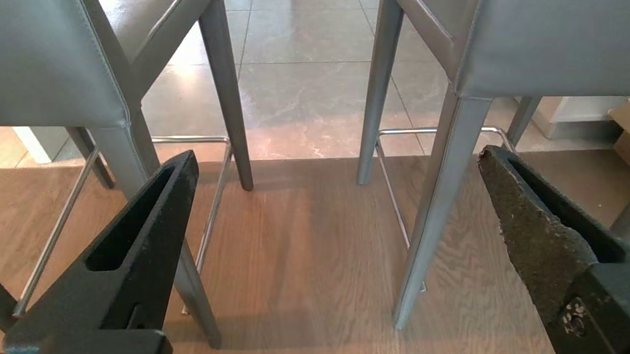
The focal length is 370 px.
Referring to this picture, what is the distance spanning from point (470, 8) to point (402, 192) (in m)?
0.698

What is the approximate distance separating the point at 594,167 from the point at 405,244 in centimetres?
66.4

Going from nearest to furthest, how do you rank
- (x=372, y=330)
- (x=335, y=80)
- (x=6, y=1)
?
(x=6, y=1)
(x=372, y=330)
(x=335, y=80)

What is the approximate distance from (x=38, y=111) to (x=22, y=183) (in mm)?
886

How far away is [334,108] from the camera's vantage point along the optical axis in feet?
4.184

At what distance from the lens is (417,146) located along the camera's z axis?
44.72 inches

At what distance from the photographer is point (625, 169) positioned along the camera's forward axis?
1072 mm

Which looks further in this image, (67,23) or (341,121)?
(341,121)

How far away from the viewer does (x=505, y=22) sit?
327 mm

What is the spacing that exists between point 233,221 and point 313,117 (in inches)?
18.92

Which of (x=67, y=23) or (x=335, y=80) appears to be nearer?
(x=67, y=23)

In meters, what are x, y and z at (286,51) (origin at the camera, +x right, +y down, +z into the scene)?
(-0.124, -0.542, 1.581)

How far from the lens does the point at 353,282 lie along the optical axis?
0.812 m

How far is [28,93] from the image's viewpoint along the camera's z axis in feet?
1.003

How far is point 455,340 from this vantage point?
2.378 feet

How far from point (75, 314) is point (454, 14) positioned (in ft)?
1.579

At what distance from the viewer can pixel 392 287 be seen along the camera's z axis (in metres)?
0.805

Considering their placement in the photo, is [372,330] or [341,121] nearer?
[372,330]

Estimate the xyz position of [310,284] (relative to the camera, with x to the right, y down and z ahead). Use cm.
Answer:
(-1.0, 23.7, 80.7)

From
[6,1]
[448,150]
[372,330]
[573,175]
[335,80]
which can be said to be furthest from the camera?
[335,80]

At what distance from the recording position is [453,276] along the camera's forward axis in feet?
2.697

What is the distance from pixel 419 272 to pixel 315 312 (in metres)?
0.264

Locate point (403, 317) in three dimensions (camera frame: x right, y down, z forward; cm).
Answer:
(17.0, 27.0, 70.7)
